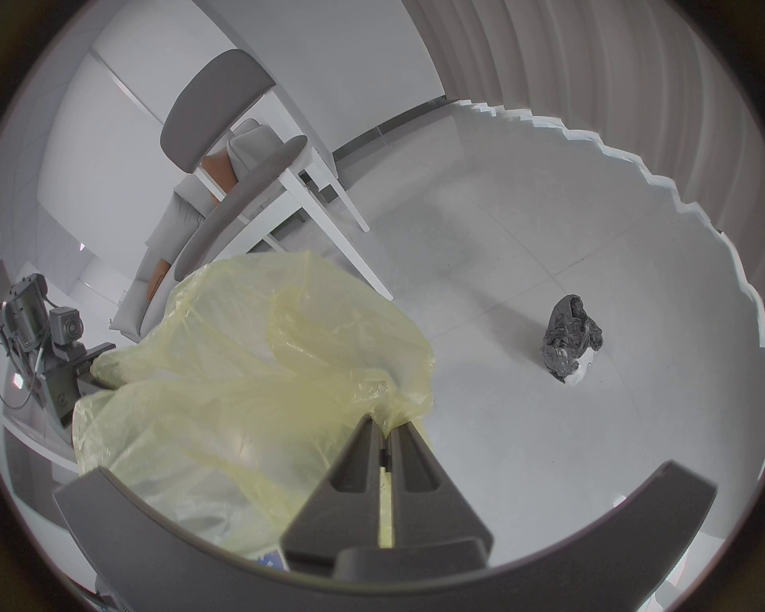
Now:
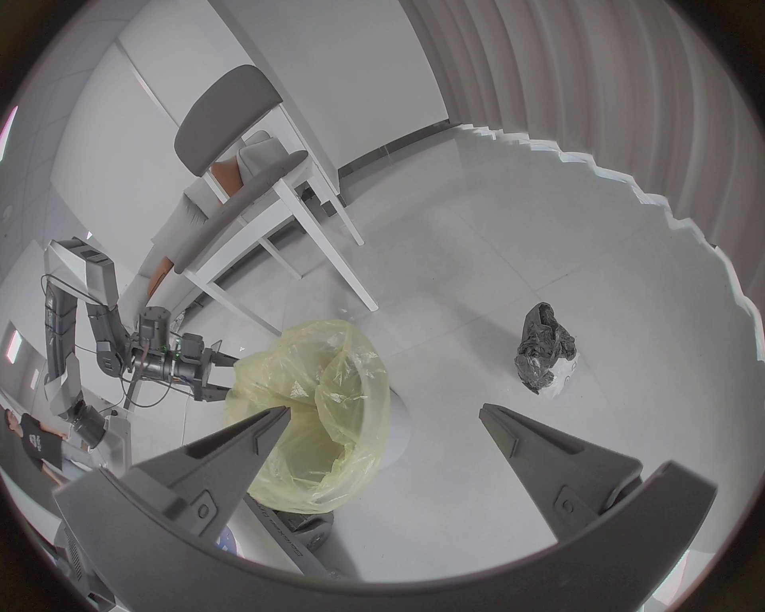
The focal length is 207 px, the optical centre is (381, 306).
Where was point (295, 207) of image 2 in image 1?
[303, 198]
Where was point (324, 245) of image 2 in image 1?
[333, 235]
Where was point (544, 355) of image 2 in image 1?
[572, 346]
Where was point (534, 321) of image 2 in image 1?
[563, 313]
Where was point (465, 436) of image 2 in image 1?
[493, 425]
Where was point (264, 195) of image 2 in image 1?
[268, 188]
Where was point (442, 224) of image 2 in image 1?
[451, 206]
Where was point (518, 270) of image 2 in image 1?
[535, 254]
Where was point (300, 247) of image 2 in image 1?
[301, 236]
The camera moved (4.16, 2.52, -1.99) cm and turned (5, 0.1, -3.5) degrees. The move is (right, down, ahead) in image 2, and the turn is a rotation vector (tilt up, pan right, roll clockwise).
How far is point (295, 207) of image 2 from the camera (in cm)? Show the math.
Same point in image 1: (303, 198)
Lens distortion: too large to triangulate
Depth by eye ~ 35.8 cm
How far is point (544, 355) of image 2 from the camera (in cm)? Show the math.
Same point in image 1: (572, 346)
Lens distortion: too large to triangulate
Depth by eye ~ 25.6 cm
